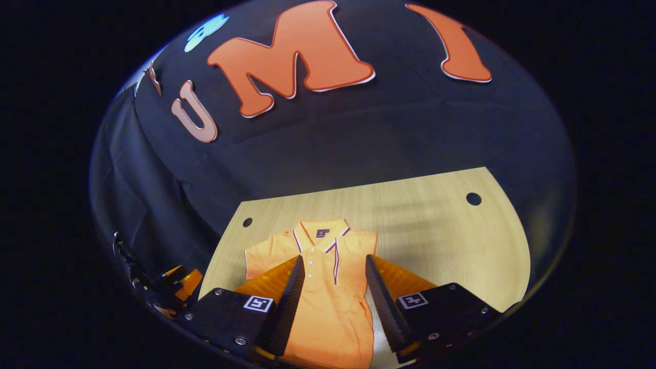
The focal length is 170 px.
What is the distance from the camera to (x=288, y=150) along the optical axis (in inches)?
18.28

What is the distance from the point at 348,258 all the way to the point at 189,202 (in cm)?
79.9

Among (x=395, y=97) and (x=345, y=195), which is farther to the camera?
(x=345, y=195)

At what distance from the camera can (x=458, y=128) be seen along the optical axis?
12.09 inches

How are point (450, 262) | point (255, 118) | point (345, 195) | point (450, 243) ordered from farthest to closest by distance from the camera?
point (345, 195), point (255, 118), point (450, 243), point (450, 262)

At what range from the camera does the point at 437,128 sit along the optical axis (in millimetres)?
325

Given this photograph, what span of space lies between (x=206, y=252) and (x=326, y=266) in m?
0.781

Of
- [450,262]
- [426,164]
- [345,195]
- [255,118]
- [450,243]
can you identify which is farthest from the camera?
[345,195]

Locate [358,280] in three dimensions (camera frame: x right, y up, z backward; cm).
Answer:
(6.6, -23.5, -31.5)

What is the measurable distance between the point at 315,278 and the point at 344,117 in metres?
0.444

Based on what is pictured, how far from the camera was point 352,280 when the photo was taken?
319mm

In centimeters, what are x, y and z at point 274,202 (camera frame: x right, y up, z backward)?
(-22.5, -6.3, -64.8)

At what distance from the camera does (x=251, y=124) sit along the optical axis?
39.0 cm

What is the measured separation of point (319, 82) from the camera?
0.911 ft

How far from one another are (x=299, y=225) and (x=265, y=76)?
0.474m

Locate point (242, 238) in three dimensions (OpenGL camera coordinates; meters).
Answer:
(-0.333, -0.216, -0.541)

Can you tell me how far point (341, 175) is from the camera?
528mm

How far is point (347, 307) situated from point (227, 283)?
41.3 cm

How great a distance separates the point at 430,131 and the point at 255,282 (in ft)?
1.525

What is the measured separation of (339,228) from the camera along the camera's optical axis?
44.2cm

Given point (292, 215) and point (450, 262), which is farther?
point (292, 215)

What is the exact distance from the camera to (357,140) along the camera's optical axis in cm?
40.5

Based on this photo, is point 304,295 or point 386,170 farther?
point 386,170
